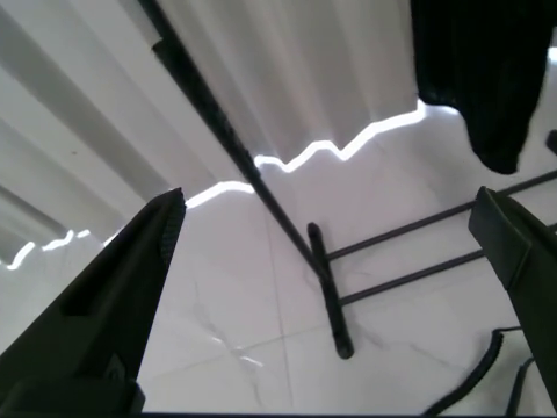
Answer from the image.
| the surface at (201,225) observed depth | 128.0 centimetres. |
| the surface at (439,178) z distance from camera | 105.5 centimetres. |
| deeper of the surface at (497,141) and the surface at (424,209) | The surface at (424,209). |
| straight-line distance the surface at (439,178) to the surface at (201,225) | 76.6 centimetres. |
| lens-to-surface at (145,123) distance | 112.8 centimetres. |
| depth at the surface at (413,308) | 87.4 centimetres. |
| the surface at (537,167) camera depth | 96.2 centimetres. |
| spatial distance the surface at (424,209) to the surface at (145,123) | 83.7 centimetres. |
